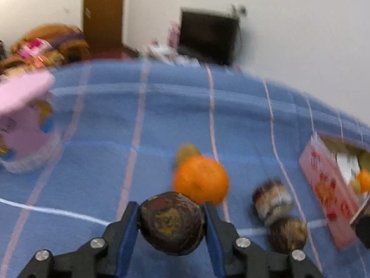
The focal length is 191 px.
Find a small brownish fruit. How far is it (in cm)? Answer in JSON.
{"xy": [187, 151], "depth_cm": 18.0}
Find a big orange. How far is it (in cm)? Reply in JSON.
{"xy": [201, 179], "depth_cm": 13.9}
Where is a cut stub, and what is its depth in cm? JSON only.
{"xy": [272, 200], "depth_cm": 13.8}
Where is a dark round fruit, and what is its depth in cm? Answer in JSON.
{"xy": [172, 231], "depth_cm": 10.0}
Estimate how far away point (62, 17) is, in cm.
251.1
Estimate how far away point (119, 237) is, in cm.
8.7
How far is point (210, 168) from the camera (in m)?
0.146
